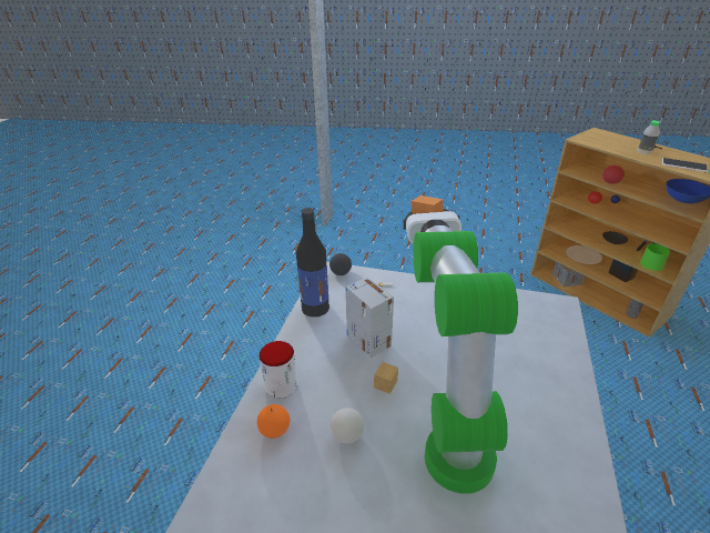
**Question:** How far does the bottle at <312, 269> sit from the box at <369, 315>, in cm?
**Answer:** Just about 20.3 centimeters.

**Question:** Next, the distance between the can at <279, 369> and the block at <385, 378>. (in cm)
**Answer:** Looks like 23.1 centimeters.

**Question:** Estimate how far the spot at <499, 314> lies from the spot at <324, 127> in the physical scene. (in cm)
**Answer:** Estimated: 212.6 centimeters.

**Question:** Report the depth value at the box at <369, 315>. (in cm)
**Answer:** 103.5 centimeters.

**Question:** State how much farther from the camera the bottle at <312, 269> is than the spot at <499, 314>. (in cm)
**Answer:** The bottle at <312, 269> is farther by 43.6 centimeters.

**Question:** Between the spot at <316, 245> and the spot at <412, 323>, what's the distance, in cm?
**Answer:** About 32.6 centimeters.

